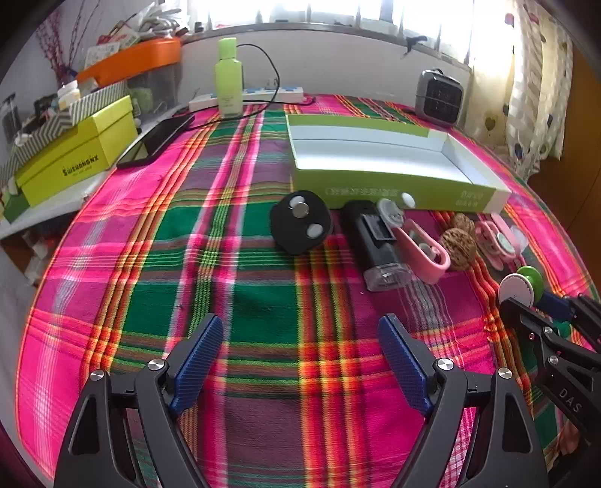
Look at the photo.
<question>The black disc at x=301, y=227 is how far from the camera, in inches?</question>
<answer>Around 5.4 in.</answer>
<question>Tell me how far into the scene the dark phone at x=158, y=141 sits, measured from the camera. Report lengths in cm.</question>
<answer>The dark phone at x=158, y=141 sits about 26.5 cm away.</answer>
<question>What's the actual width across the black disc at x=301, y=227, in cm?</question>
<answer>3.9 cm</answer>
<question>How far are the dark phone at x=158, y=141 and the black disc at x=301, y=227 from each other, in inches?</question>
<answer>I'd say 11.4 in.</answer>
